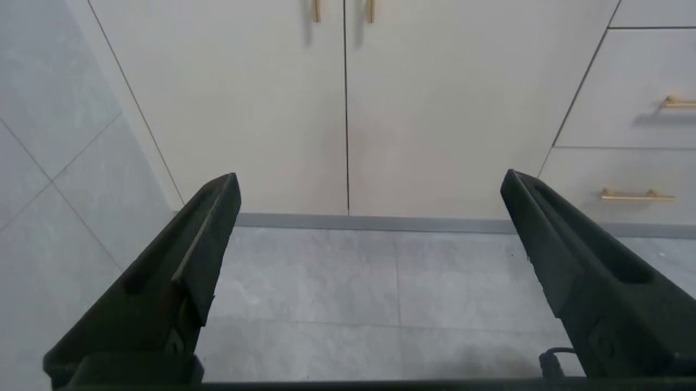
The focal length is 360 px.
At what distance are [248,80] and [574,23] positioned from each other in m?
0.544

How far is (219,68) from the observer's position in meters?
0.616

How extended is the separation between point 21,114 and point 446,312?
2.830 ft

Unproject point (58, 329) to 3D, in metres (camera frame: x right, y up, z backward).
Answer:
(-0.454, -0.207, -0.538)

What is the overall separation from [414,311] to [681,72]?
68.4 cm

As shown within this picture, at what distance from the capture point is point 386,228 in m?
0.993

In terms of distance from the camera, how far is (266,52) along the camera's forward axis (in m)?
0.594

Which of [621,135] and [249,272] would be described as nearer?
[621,135]

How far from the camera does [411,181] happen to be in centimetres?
79.6

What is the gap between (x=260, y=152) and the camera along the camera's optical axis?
74.5cm

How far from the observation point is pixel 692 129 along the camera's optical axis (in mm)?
680

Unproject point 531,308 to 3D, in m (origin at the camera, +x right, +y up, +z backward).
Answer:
(0.438, -0.268, -0.836)

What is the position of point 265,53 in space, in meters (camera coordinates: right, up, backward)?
(-0.140, 0.244, -0.594)

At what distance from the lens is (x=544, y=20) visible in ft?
1.780

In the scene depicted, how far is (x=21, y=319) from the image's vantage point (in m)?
0.475

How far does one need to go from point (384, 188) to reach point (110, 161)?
553 millimetres

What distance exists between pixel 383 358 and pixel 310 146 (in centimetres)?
48.7

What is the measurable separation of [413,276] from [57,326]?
0.721 metres

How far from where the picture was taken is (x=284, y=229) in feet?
3.288

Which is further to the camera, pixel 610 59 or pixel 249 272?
pixel 249 272
